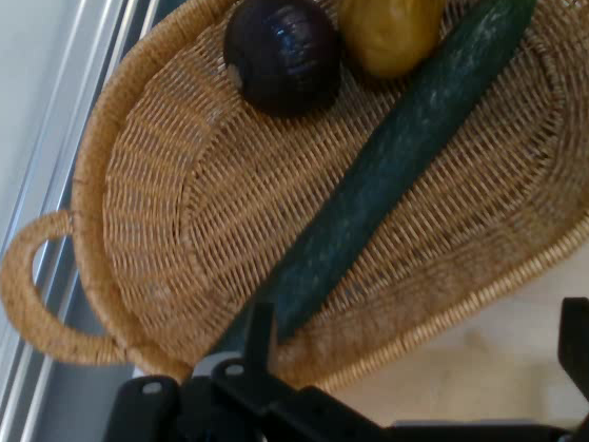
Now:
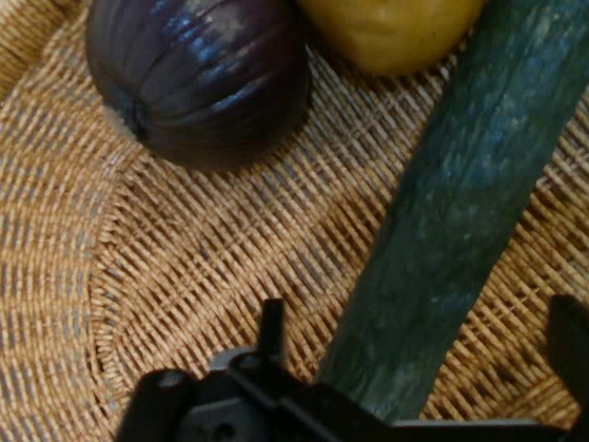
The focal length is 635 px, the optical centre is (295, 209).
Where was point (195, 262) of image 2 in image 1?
[252, 176]
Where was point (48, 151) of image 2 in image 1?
[180, 98]
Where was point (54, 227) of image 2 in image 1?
[171, 145]
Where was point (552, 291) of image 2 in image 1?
[450, 210]
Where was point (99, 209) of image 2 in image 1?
[200, 139]
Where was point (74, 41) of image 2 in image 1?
[214, 35]
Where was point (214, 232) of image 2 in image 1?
[266, 160]
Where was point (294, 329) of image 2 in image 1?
[303, 220]
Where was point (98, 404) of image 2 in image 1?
[174, 254]
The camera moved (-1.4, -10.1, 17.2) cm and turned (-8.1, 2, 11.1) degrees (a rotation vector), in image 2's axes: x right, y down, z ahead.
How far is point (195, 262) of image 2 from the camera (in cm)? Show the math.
Same point in image 1: (252, 176)
Lens distortion: small
Without the rotation = (252, 176) rotated by (8.1, -2, -11.1) degrees = (214, 96)
Disparity in y = 96 - 262 = -166 px
Pixels from centre = 96 - 209 = -113 px
Depth = (focal length * move down - pixels from centre * move ahead) / disparity = (635 * (-10.1) - (-113) * 17.2) / (-166) = (-6413.5 - (-1943.6)) / (-166) = -4469.9 / (-166) = 26.9 cm
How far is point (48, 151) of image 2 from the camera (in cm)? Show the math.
Same point in image 1: (180, 98)
Lens distortion: small
Without the rotation = (180, 98) rotated by (8.1, -2, -11.1) degrees = (124, 30)
Disparity in y = 30 - 151 = -121 px
Pixels from centre = 30 - 209 = -179 px
Depth = (focal length * move down - pixels from centre * move ahead) / disparity = (635 * (-10.1) - (-179) * 17.2) / (-121) = (-6413.5 - (-3078.8)) / (-121) = -3334.7 / (-121) = 27.6 cm
